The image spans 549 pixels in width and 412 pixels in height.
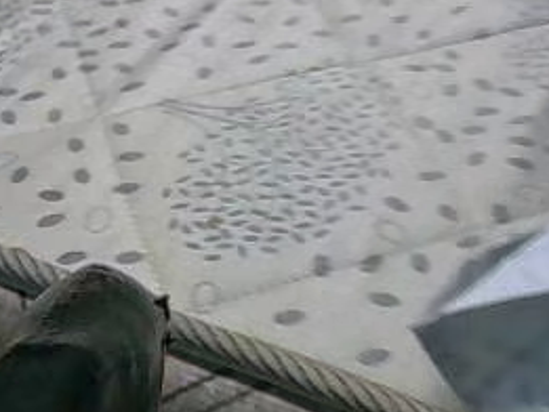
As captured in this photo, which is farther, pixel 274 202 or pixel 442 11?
pixel 442 11

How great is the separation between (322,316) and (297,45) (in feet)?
0.468

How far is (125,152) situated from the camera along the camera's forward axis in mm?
299

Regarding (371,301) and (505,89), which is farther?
(505,89)

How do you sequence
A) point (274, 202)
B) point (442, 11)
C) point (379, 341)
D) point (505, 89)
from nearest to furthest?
point (379, 341) → point (274, 202) → point (505, 89) → point (442, 11)

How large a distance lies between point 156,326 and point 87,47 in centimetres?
27.1

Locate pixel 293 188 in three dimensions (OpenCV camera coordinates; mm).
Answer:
(6, -5, 282)

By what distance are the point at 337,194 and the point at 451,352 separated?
3.35 inches

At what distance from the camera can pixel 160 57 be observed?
0.344 meters

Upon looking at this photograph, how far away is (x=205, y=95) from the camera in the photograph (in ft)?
1.060

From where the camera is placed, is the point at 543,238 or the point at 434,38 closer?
the point at 543,238

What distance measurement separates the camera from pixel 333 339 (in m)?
0.234

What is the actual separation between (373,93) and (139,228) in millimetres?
105

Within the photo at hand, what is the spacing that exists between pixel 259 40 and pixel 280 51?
0.011 metres

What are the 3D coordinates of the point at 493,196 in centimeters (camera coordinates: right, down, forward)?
(7.0, -0.3, 27.4)

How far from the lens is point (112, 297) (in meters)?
0.094

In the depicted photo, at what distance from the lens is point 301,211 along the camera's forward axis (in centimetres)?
27.3

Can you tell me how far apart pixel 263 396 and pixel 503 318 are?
67 mm

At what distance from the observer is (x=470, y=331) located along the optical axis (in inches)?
7.98

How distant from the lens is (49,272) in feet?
0.844

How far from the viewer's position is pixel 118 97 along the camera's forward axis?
1.065 ft

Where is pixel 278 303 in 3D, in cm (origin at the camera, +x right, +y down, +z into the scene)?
(0.1, 2.8, 24.5)

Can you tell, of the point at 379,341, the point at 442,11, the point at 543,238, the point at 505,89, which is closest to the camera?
the point at 543,238
